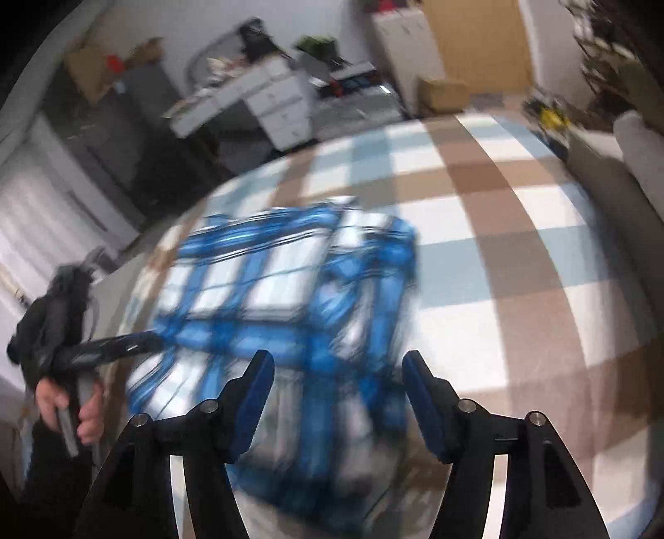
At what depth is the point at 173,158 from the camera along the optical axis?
146.6 cm

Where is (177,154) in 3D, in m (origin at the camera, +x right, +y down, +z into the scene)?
(-1.195, -0.993, 1.446)

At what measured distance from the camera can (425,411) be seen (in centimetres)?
8.0

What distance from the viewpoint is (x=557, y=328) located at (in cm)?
12.6

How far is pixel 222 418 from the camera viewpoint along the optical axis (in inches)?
2.75

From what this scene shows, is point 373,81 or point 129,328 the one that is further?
point 373,81

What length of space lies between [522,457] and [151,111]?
2.17 metres

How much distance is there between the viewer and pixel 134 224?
2109 millimetres

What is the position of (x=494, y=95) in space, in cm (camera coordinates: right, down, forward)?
(105.8, -130.2, 111.0)

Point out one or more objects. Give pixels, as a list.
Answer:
- garment (290, 299)
- cover (518, 248)

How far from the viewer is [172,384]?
0.20m

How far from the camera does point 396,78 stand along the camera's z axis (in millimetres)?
995

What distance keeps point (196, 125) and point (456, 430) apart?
1.92 meters

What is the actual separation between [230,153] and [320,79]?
2.833ft

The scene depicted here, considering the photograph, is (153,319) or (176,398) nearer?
(176,398)

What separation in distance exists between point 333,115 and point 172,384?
1.31m

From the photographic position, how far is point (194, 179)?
165.3 centimetres

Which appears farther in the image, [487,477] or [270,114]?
[270,114]
